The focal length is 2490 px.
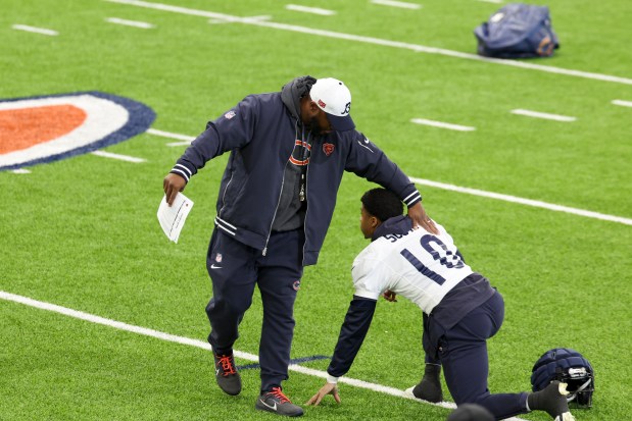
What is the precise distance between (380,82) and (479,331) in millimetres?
17459

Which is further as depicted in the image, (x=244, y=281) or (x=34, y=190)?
(x=34, y=190)

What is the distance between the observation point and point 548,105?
28.7 meters

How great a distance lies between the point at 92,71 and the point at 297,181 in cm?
1674

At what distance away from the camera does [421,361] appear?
604 inches

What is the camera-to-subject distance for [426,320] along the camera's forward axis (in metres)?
13.4

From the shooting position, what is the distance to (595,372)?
1508cm

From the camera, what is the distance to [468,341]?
1292 cm

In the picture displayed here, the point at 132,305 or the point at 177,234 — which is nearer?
the point at 177,234

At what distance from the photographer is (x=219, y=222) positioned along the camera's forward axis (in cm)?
1352

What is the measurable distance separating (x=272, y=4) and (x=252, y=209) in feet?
86.4

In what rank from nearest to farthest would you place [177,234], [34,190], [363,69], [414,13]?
[177,234] → [34,190] → [363,69] → [414,13]

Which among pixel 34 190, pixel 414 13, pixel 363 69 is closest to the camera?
pixel 34 190

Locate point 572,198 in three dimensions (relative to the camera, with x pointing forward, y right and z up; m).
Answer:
(22.27, 2.29, 0.11)

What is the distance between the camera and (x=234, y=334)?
1391 cm

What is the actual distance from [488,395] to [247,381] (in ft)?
6.97

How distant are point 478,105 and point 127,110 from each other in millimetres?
4278

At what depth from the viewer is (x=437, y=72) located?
103ft

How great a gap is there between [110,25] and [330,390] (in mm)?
22422

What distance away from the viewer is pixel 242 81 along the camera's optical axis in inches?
1164

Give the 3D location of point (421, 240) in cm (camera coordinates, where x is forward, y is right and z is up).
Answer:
(1327, 56, -16)

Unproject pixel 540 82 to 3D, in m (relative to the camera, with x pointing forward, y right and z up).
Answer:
(31.02, 2.80, 1.60)

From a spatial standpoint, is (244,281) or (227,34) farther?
(227,34)
